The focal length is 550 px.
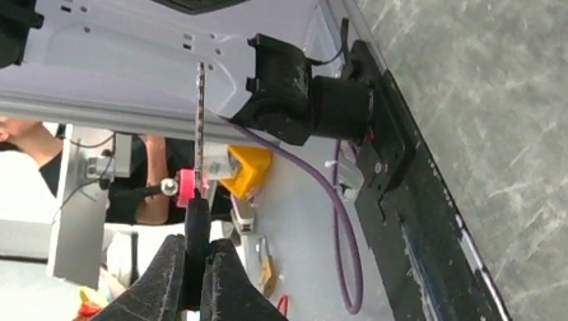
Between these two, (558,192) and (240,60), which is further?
(240,60)

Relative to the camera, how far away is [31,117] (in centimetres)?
84.1

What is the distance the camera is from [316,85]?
564 millimetres

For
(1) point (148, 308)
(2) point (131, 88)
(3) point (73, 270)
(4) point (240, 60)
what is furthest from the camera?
(3) point (73, 270)

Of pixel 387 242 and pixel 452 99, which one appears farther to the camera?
pixel 387 242

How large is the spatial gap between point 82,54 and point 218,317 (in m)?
0.400

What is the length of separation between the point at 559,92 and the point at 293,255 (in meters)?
0.502

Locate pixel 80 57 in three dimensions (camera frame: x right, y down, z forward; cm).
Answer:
(-16.6, -8.4, 43.9)

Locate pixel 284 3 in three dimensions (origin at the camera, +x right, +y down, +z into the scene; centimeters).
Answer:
(-0.1, -23.0, 82.1)

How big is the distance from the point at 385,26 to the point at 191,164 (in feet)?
3.750

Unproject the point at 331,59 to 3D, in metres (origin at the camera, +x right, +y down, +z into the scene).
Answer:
(0.059, -0.130, 0.726)

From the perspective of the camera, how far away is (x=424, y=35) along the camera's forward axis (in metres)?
0.514

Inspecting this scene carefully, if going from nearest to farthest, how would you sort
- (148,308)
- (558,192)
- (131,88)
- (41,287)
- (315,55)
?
(148,308)
(558,192)
(315,55)
(131,88)
(41,287)

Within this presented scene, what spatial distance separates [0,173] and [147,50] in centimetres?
344.0

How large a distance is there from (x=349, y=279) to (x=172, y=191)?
3.502ft

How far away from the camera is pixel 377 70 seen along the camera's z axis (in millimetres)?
591

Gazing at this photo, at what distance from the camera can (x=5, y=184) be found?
3377 millimetres

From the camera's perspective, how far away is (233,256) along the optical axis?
121mm

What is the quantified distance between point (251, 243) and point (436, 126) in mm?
609

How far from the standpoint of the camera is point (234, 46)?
50.7 cm

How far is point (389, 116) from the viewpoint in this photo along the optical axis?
0.535 metres

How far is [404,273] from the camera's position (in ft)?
1.580

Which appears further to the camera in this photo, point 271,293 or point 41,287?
point 41,287
